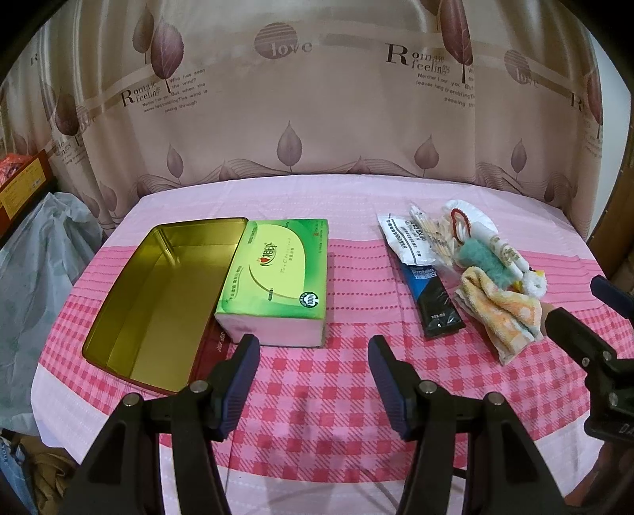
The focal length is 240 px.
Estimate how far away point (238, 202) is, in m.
0.44
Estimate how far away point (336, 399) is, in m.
0.20
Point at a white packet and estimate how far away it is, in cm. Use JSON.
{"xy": [403, 237], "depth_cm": 29.5}
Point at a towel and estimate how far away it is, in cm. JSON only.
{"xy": [509, 315], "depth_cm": 19.8}
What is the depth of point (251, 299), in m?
0.20
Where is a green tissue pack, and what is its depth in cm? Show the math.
Location: (274, 290)
Endpoints: (225, 280), (326, 283)
Size in the image = sqrt((326 - 225)^2 + (283 - 280)^2) = 101 px
Physical size: about 9.3 cm
Depth = focal length * physical size / size in the image = 240 * 9.3 / 101 = 22.1 cm
